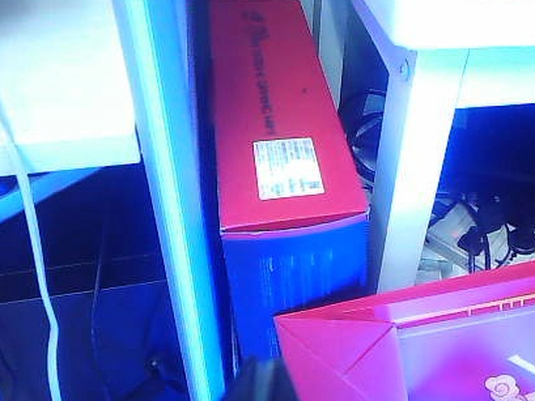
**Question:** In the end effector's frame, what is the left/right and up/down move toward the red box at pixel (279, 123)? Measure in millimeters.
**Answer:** 33 mm to the left; 166 mm down

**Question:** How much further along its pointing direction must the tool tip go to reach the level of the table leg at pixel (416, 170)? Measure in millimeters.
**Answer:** 332 mm

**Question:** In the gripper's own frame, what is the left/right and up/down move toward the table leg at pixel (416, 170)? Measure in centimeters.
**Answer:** 8.1 cm to the right; 17.6 cm down

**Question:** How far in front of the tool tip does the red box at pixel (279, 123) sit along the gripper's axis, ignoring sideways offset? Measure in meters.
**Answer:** 0.391 m

